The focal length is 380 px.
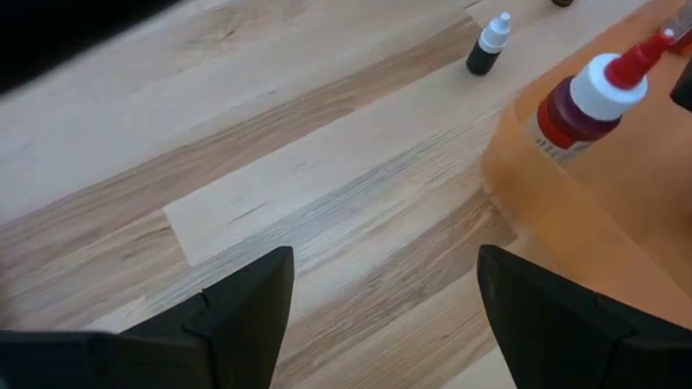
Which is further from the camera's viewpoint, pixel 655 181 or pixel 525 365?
pixel 655 181

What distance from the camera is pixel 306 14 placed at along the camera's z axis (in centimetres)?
29.2

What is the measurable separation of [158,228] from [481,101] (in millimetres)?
236

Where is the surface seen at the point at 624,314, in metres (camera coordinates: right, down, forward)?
(0.049, 0.021, 0.064)

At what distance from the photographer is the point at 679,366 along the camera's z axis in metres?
0.046

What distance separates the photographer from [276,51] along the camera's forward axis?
27.9 cm

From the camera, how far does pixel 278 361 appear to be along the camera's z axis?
0.210 m

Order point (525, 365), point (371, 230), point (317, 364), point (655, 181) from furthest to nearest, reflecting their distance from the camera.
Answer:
point (655, 181) > point (371, 230) > point (317, 364) > point (525, 365)

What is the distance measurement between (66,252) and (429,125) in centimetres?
24.3

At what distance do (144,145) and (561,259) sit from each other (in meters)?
0.280

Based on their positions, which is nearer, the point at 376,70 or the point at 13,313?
the point at 13,313

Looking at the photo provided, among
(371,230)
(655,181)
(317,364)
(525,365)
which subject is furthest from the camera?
(655,181)

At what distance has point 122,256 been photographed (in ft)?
0.739

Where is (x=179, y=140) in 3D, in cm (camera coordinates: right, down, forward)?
(-11.1, -3.6, 25.2)

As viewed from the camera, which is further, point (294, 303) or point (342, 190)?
point (342, 190)

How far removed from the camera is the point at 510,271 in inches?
3.38

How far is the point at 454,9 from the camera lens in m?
0.301

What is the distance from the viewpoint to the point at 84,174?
0.792ft

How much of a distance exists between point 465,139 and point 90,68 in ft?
0.879

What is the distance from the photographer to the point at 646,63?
0.499ft

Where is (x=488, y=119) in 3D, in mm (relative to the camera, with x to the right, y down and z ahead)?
(103, -54, 269)

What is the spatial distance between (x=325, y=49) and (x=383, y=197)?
0.405 feet
